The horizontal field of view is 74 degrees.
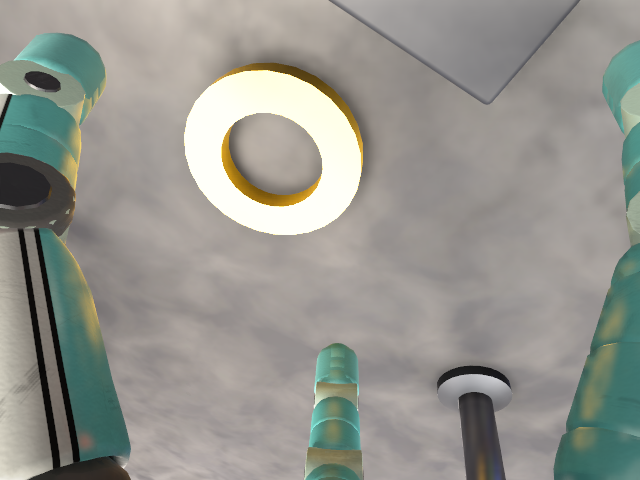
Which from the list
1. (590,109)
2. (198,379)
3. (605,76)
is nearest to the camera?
(605,76)

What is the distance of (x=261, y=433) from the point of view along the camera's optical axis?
0.349 meters

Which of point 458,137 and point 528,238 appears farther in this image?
point 528,238

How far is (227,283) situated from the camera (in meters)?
0.243

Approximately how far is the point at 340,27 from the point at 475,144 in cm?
6.9

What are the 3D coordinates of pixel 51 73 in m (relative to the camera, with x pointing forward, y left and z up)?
(0.093, 0.059, 0.037)

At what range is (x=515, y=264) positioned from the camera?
0.203 metres

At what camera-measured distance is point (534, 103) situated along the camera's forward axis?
15.7 cm

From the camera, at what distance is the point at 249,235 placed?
0.218 meters

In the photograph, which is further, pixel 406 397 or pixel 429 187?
pixel 406 397

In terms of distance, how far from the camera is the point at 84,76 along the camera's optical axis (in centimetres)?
10.0

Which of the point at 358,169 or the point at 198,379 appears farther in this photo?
the point at 198,379

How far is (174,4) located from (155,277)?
0.151 metres

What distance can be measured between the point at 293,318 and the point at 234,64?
0.146 meters

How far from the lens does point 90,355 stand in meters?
0.058

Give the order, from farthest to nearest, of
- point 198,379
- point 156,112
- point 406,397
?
1. point 198,379
2. point 406,397
3. point 156,112

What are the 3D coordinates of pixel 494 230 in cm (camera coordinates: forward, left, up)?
(19.3, -8.0, 0.4)

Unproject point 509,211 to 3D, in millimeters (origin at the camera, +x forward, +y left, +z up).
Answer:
(186, -83, 13)

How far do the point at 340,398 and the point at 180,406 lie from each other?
0.233 m

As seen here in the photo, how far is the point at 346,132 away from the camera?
0.165 metres

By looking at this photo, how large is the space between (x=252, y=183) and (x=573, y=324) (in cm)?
18.0

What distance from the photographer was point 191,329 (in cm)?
27.6

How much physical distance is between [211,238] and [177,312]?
7.2 cm
